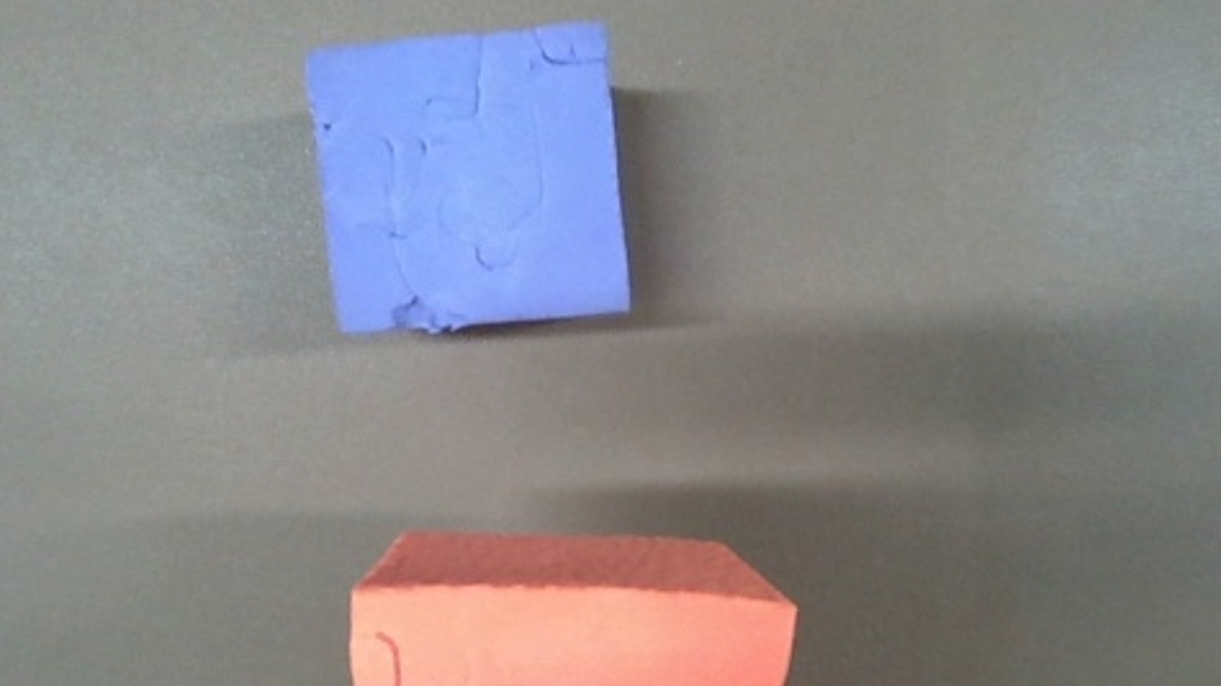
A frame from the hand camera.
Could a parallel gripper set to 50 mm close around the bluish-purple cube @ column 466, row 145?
Nope
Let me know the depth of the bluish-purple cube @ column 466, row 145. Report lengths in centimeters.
20.3 cm
